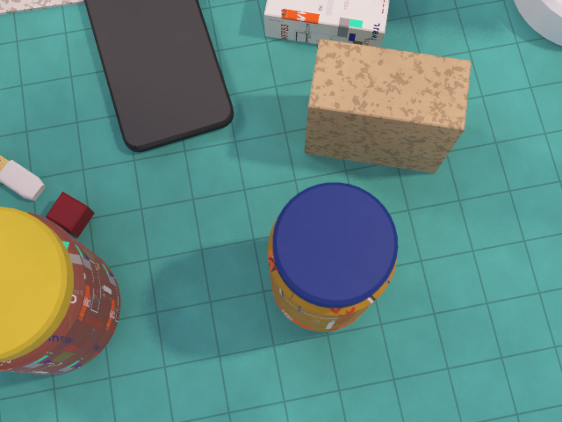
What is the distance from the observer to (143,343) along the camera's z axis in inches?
16.40

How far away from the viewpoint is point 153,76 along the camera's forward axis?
0.449 m

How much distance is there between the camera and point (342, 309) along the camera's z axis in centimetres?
32.5

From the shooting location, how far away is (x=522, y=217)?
0.435 m

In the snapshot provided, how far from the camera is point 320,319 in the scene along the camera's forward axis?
349 mm

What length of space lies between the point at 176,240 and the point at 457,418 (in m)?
0.198

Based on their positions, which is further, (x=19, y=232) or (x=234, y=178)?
(x=234, y=178)

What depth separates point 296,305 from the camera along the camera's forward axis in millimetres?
333

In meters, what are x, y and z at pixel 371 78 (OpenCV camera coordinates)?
(0.049, -0.072, 0.377)

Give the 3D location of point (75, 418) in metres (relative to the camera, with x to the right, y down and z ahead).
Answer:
(-0.120, 0.121, 0.406)

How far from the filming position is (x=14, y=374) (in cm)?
41.2

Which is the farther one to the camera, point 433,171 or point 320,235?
point 433,171

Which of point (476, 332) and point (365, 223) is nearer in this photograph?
point (365, 223)

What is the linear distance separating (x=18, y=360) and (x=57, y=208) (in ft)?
0.379

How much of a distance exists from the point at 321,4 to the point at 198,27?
8.2 centimetres

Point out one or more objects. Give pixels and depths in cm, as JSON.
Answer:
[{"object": "box", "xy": [385, 105], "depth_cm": 37.3}]

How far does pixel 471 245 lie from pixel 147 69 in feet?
0.772

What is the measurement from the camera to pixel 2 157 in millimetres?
440
